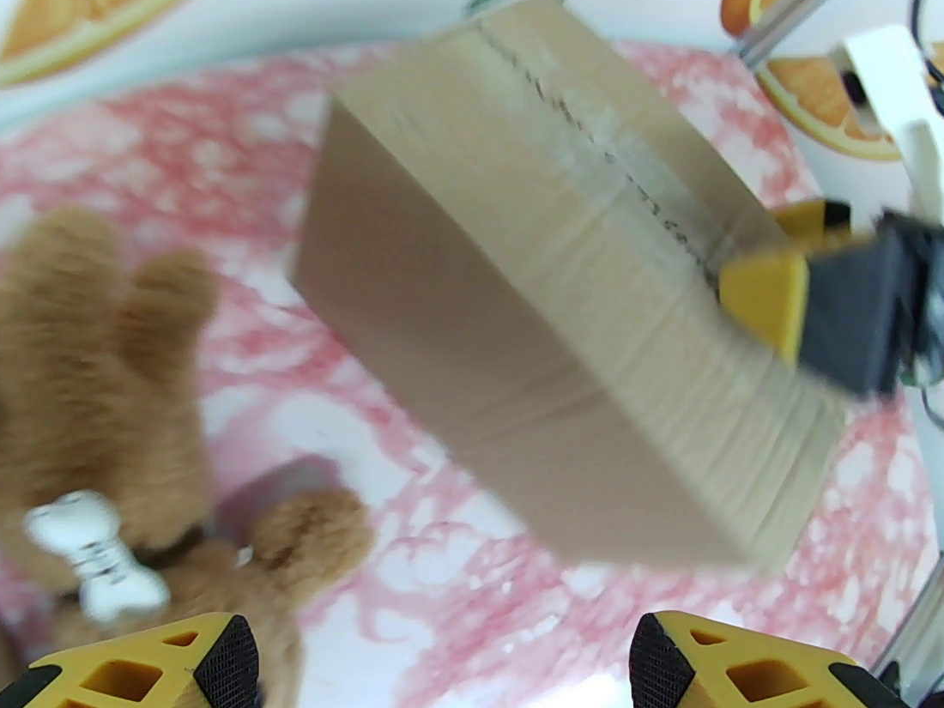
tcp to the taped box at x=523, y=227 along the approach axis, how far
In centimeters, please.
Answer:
Approximately 11.7 centimeters.
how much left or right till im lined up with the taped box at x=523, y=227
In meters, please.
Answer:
Estimate: 0.036 meters to the right.
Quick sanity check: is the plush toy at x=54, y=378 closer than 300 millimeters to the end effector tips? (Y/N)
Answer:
Y
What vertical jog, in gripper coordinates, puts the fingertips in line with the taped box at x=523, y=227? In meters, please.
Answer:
Move the gripper 0.038 meters up.
